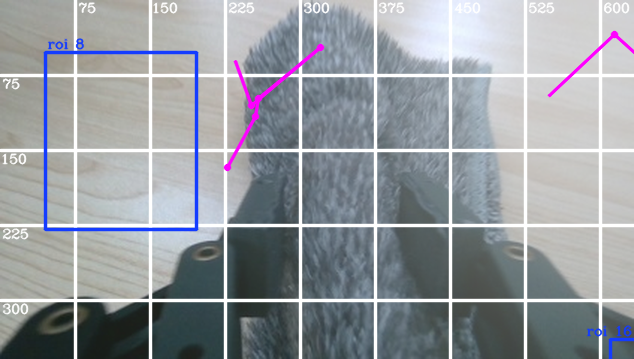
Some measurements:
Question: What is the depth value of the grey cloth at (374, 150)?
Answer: About 88mm.

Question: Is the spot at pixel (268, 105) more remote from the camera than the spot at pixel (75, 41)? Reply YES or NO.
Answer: NO.

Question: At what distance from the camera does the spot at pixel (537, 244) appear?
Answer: About 127mm.

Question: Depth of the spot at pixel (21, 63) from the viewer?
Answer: About 188mm.

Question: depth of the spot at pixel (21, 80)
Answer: About 181mm.

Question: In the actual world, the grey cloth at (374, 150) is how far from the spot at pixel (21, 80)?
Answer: About 209mm.

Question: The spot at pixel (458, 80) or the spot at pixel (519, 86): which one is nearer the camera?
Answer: The spot at pixel (458, 80).

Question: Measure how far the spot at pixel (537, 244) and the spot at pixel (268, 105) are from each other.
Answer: About 116mm.

